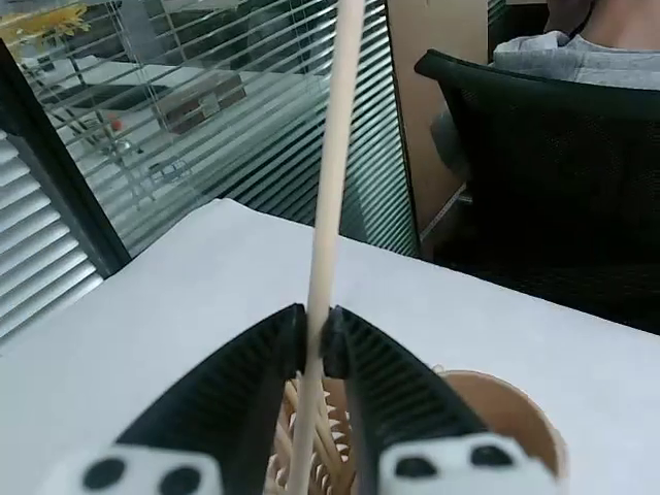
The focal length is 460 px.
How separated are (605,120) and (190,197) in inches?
22.56

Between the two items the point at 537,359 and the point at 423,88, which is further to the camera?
the point at 423,88

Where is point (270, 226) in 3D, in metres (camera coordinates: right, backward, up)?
(-0.097, -0.646, 0.030)

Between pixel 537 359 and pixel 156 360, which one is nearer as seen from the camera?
pixel 537 359

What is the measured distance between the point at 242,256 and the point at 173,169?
204 millimetres

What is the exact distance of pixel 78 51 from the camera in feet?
1.85

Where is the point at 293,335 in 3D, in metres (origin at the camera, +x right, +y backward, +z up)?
(-0.012, -0.122, -0.023)

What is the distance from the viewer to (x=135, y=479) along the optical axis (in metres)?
0.07

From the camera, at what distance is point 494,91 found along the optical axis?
1.645ft

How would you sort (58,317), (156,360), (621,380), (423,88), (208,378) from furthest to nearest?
(423,88), (58,317), (156,360), (621,380), (208,378)

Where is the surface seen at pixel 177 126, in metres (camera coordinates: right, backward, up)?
(-0.241, -0.694, 0.181)

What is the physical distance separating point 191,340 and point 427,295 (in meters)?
0.26

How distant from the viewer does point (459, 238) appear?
0.90 meters

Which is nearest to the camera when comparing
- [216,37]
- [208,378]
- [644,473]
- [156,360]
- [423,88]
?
[208,378]

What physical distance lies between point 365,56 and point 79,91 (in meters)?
0.54

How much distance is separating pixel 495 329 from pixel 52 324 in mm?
519

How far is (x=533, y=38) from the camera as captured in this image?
54.7 centimetres

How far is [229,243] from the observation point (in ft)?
2.08

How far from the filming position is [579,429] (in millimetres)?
360

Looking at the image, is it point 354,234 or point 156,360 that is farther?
point 354,234

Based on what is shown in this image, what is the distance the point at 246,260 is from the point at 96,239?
0.663 ft

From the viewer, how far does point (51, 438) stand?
0.45m

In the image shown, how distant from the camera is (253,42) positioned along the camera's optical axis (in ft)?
2.45
